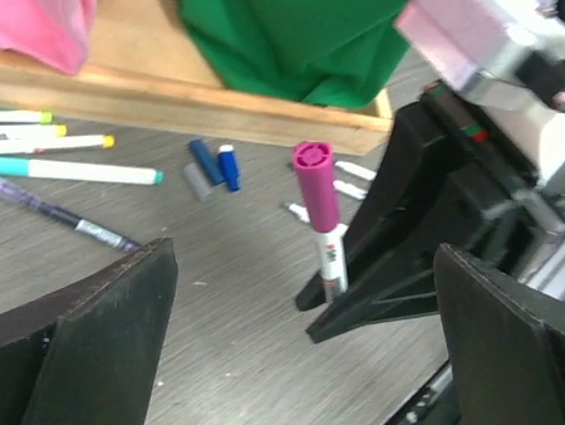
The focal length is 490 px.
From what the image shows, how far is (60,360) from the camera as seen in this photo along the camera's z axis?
3.29 inches

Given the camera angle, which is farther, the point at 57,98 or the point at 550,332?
the point at 57,98

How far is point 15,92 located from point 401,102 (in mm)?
409

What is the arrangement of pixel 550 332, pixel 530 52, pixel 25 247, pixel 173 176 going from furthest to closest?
pixel 173 176, pixel 25 247, pixel 530 52, pixel 550 332

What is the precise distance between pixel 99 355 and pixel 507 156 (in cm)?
14.7

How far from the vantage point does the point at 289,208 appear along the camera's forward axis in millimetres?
450

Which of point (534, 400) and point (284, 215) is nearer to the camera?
point (534, 400)

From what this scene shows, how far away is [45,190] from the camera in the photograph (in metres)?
0.357

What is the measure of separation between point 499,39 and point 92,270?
1.008 feet

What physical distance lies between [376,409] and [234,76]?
12.57 inches

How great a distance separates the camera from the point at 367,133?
0.470 metres

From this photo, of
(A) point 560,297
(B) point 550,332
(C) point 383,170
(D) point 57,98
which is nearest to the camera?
(B) point 550,332

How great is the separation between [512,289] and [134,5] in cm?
43.9

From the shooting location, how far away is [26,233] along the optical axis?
341 millimetres

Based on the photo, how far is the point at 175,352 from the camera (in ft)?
1.175

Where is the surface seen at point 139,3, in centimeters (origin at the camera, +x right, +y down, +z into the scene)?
(-13.0, -19.1, 44.9)

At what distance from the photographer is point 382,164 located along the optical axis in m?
0.209

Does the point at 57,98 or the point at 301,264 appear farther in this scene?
the point at 301,264

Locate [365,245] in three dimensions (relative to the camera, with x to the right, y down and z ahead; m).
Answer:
(0.038, 0.015, 0.224)

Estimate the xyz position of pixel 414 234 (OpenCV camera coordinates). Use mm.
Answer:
(55, 9, 201)

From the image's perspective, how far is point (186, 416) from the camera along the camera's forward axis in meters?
0.345

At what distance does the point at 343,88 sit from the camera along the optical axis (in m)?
0.458

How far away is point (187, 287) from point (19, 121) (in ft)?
0.554
